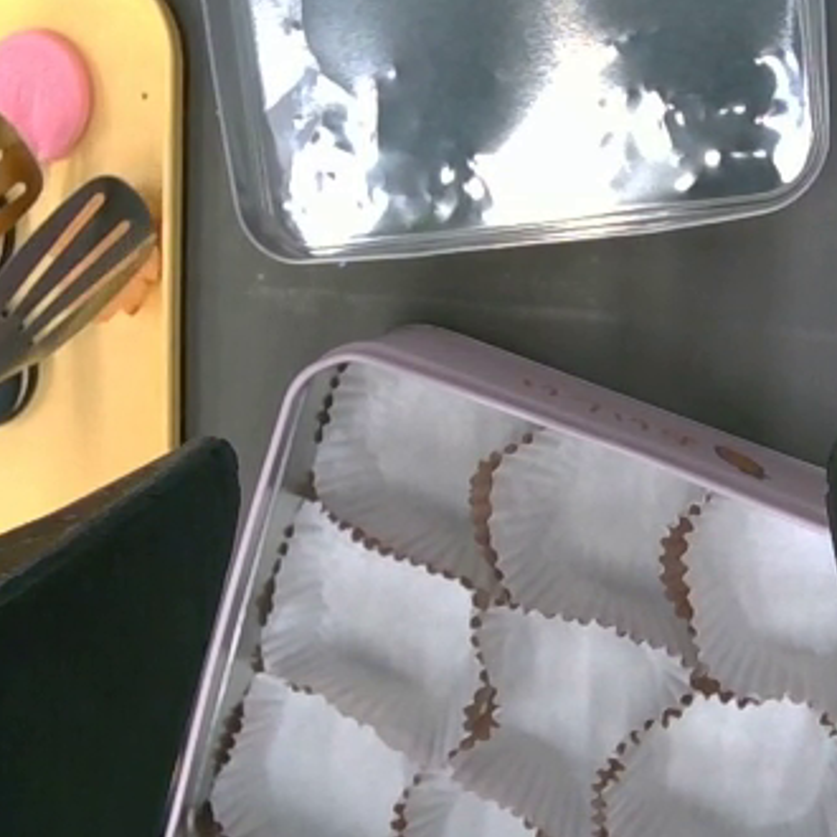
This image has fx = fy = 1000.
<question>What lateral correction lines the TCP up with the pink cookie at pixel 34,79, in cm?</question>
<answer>left 17.3 centimetres</answer>
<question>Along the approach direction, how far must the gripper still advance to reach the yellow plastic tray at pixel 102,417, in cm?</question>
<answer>11.8 centimetres</answer>
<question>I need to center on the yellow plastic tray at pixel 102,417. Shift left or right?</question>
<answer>left</answer>
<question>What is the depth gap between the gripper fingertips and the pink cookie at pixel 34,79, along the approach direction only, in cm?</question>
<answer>19.9 centimetres</answer>
